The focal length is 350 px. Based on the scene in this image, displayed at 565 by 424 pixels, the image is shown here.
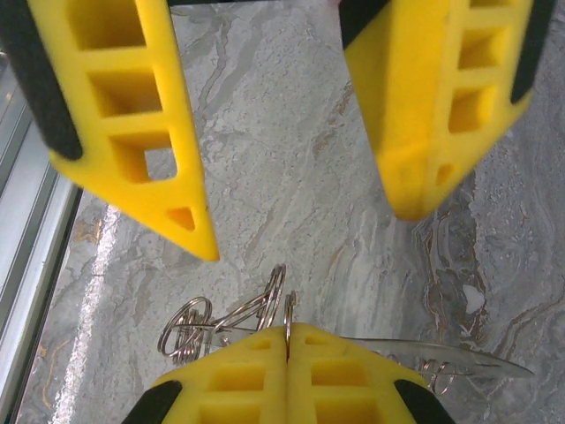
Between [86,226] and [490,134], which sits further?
[86,226]

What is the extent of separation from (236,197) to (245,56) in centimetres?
14.1

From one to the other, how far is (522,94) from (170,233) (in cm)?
8.5

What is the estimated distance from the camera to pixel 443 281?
26.3cm

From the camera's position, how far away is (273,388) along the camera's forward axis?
6.2 centimetres

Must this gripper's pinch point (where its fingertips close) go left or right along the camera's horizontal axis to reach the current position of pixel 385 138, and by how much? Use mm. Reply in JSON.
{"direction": "right", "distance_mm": 28}

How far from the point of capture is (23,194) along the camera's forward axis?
230 mm

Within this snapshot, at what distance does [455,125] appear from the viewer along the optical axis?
8.6 cm

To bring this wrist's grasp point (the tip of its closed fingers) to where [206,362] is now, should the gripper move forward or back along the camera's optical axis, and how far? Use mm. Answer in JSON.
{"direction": "back", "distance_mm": 22}

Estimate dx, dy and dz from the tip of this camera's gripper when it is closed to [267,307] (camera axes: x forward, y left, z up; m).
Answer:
(0.131, 0.012, -0.027)

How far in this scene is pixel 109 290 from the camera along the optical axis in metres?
0.22

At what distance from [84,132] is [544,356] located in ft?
1.07

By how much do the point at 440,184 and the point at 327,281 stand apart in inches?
6.72

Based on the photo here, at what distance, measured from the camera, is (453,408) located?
0.23 meters

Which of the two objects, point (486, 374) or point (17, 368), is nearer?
point (17, 368)

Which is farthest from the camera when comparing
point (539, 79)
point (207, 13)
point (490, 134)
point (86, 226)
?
point (539, 79)

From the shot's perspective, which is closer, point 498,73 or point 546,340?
point 498,73

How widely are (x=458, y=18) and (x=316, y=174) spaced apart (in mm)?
211

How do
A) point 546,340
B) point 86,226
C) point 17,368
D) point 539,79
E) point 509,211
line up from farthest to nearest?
point 539,79 → point 509,211 → point 546,340 → point 86,226 → point 17,368

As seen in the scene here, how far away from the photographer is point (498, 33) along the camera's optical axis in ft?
0.23

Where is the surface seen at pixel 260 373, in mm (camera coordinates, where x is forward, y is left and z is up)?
(70, 5, -33)

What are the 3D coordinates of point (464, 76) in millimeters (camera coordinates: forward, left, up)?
(73, -39, 29)

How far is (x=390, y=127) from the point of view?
0.305ft

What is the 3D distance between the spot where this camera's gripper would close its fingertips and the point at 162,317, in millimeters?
148

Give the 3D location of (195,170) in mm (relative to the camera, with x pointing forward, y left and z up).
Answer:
(67, 17, 8)

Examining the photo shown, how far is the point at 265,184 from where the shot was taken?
0.27m

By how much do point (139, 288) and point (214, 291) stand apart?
0.05m
